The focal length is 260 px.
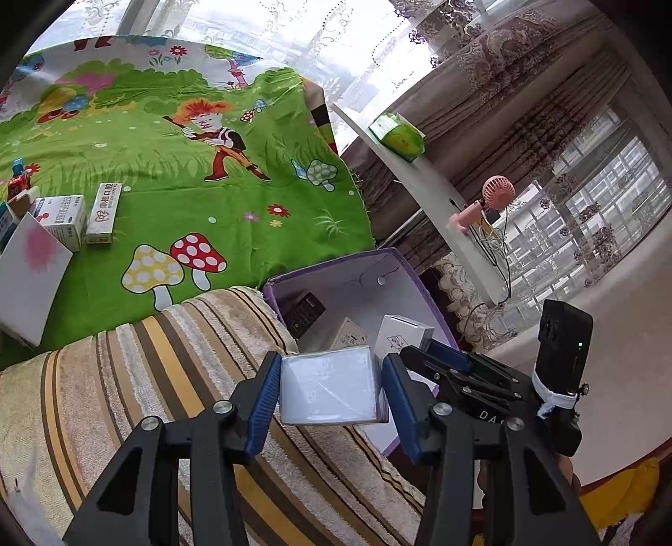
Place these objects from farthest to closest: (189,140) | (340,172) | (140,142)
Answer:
(340,172)
(189,140)
(140,142)

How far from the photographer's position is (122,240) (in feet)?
0.637

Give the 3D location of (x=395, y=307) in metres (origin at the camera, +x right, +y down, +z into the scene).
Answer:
(0.129, 0.034, 0.515)

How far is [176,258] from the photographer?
22.6 cm

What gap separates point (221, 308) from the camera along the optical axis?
0.590 feet

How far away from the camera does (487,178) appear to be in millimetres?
1136

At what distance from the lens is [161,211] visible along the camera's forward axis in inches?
9.37

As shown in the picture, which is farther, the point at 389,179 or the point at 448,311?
the point at 448,311

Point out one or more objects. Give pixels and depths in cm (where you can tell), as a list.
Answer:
- striped cushion [126, 399]: 9.1 cm
- plain white box [330, 389]: 10.5 cm
- pink blotch [41, 248]
- purple storage box [332, 265]: 36.5 cm

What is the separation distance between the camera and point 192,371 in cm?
12.4

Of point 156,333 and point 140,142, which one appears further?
point 140,142

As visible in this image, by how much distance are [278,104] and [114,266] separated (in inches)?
16.75

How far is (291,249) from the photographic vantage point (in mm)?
321

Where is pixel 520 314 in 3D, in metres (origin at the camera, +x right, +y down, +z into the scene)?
(1.291, 0.161, 1.430)

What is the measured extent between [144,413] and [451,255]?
6.041 ft

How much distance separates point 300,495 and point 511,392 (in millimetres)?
159

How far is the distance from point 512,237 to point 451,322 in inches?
30.37

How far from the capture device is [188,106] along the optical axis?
0.348 m
